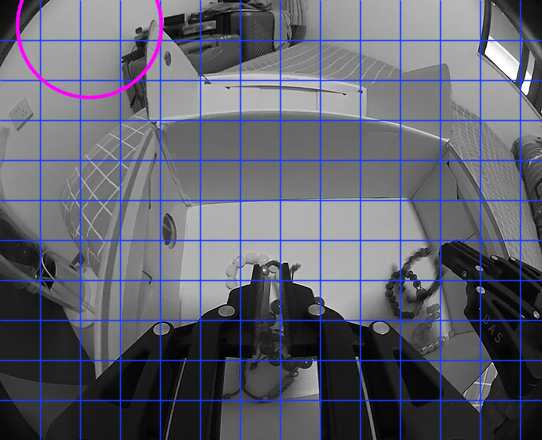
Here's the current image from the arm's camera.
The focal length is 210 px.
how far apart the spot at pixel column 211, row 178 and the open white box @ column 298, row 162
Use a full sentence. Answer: The straight-line distance between the spot at pixel column 211, row 178 and the open white box @ column 298, row 162 is 9.1 cm.
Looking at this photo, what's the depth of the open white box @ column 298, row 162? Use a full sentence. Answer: The depth of the open white box @ column 298, row 162 is 20.4 cm.
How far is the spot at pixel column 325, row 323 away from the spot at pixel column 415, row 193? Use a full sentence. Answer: The distance separating the spot at pixel column 325, row 323 and the spot at pixel column 415, row 193 is roughly 29.2 cm.
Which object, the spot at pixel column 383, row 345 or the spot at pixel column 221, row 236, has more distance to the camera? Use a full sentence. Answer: Between the spot at pixel column 383, row 345 and the spot at pixel column 221, row 236, the greater distance from the camera belongs to the spot at pixel column 221, row 236.
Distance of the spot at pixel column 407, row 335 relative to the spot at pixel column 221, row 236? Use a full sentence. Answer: The segment joining the spot at pixel column 221, row 236 and the spot at pixel column 407, row 335 has a length of 24.3 cm.
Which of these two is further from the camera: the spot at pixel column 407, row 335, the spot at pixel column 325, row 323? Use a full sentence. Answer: Of the pair the spot at pixel column 407, row 335 and the spot at pixel column 325, row 323, the one farther out is the spot at pixel column 407, row 335.
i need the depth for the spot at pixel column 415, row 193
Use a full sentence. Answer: The spot at pixel column 415, row 193 sits 26.2 cm from the camera.
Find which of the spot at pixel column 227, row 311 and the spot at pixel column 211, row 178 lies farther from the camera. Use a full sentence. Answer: Between the spot at pixel column 227, row 311 and the spot at pixel column 211, row 178, the one lying at greater depth is the spot at pixel column 211, row 178.
